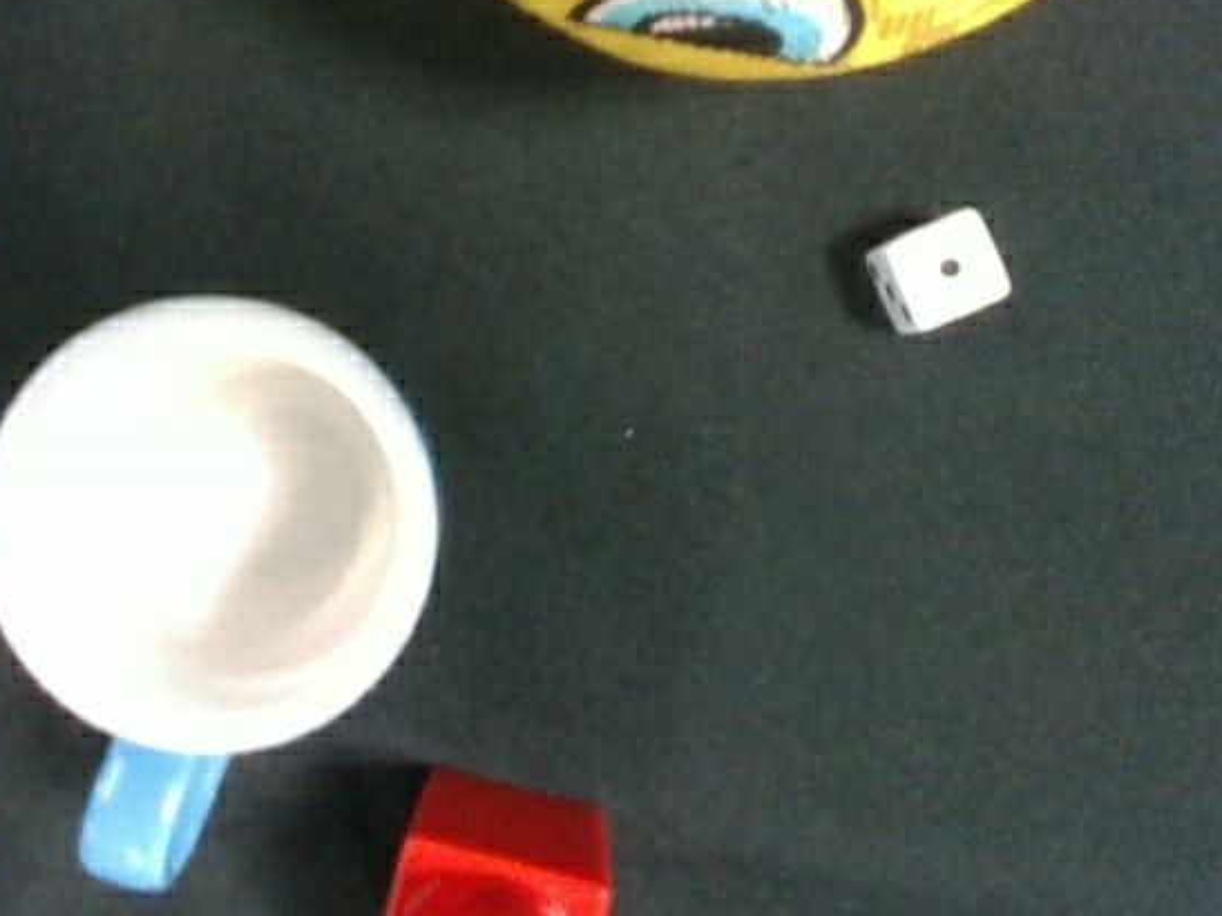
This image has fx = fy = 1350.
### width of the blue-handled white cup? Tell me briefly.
Around 6 cm across.

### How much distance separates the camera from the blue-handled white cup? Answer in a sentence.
It's about 23 cm away.

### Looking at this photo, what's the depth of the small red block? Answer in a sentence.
I'd estimate 20 cm.

